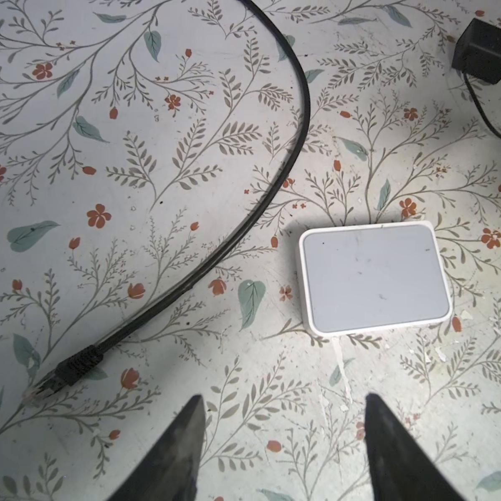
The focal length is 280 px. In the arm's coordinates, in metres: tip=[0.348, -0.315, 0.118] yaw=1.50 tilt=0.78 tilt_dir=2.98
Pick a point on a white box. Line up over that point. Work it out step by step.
White box: pixel (371, 274)
Spot straight below the gripper: (267, 380)
Error right in the image ≈ 0.071 m
Error up in the image ≈ 0.065 m
Image right, in the arm's axes = (cos(yaw), sin(yaw)) = (cos(1.50), sin(1.50)) = (0.071, 0.997)
Image up, in the arm's axes = (-sin(yaw), cos(yaw)) = (-0.997, 0.071)
Move = error right × image right + error up × image up = 0.071 × (0.071, 0.997) + 0.065 × (-0.997, 0.071) = (-0.060, 0.075) m
New position = tip + move = (0.348, -0.315) + (-0.060, 0.075) = (0.288, -0.240) m
Distance to move = √((-0.060)² + 0.075²) = 0.096 m
Lined up before the move (within 0.02 m)? 0.096 ≥ 0.02, so no
